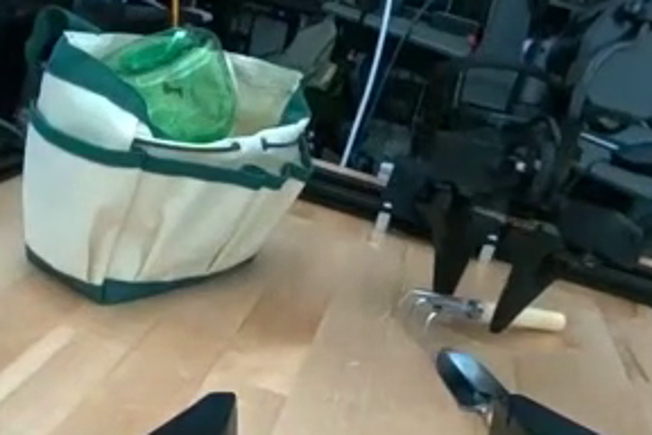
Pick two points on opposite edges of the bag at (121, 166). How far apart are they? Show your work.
Real size ≈ 17.5 cm
Edge pixels: (28, 145), (288, 206)
Size in the image = √((288 − 28)² + (206 − 145)²) = 267 px
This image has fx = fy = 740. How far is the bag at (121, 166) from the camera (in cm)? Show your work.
Distance = focal length × real size / size in the image = 740 × 17.5 / 267 = 48.5 cm
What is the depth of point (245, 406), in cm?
40.5
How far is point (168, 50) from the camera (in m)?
0.464
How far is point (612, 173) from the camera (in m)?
1.011
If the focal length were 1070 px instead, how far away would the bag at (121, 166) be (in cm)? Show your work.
Distance = focal length × real size / size in the image = 1070 × 17.5 / 267 = 70.1 cm
